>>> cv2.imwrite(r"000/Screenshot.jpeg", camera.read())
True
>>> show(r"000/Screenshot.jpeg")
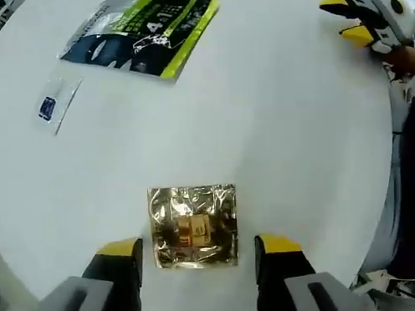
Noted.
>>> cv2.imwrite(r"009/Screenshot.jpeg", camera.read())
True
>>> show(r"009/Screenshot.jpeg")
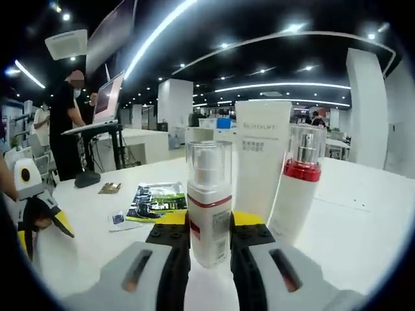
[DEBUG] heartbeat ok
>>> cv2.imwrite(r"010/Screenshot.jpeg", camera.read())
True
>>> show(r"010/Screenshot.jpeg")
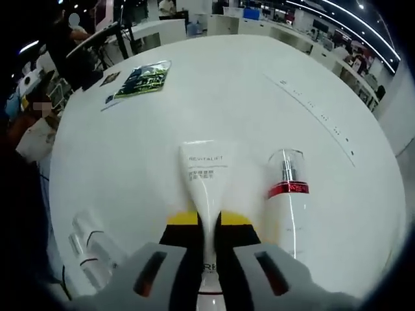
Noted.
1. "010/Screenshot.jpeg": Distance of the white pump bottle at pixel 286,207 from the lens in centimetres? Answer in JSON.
{"estimate_cm": 10.1}
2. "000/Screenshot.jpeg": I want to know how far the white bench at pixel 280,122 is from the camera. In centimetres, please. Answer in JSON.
{"estimate_cm": 12.7}
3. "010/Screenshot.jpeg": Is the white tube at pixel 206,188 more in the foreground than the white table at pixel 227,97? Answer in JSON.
{"estimate": true}
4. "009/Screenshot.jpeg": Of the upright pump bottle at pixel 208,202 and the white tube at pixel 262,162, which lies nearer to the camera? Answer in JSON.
{"estimate": "upright pump bottle"}
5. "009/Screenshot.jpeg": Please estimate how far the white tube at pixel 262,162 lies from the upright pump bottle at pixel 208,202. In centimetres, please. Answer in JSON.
{"estimate_cm": 7.1}
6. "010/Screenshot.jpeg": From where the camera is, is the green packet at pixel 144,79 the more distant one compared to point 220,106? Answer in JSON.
{"estimate": true}
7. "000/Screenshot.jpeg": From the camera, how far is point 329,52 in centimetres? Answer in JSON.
{"estimate_cm": 14.1}
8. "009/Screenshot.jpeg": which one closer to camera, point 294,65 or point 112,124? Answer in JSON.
{"estimate": "point 112,124"}
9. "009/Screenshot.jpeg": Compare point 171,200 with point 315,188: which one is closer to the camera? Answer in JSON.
{"estimate": "point 315,188"}
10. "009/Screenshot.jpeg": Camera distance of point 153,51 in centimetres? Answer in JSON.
{"estimate_cm": 260.2}
